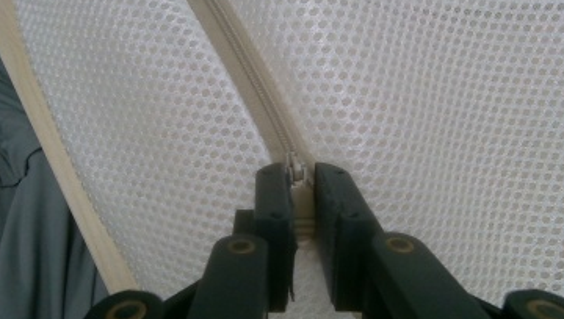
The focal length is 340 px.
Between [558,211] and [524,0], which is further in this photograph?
[524,0]

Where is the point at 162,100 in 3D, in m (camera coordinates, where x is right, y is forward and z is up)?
(-0.037, 0.105, 0.018)

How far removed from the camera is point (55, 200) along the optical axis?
208 mm

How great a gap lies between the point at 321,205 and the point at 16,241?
0.676 ft

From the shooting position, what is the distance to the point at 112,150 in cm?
12.0

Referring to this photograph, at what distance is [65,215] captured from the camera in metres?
0.208

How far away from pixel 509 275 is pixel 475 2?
106 millimetres

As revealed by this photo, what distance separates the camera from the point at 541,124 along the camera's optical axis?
4.79 inches

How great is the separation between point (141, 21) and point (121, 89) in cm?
2.4

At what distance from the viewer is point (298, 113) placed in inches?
4.11

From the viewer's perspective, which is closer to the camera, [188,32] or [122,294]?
[122,294]

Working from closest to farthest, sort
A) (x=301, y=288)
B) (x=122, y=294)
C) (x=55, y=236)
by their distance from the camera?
(x=122, y=294)
(x=301, y=288)
(x=55, y=236)

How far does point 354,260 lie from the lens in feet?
0.246

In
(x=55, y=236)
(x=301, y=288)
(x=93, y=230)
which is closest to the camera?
(x=301, y=288)

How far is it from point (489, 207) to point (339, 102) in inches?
2.57

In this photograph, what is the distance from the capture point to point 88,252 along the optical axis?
21.1 cm

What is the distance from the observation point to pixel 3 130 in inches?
8.65

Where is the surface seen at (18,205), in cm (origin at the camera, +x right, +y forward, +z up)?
(-16.8, 20.7, -2.9)

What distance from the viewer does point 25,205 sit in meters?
0.206

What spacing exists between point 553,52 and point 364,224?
0.355 feet

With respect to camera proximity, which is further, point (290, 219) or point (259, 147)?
point (259, 147)

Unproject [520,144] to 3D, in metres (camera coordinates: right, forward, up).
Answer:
(0.083, 0.122, 0.005)
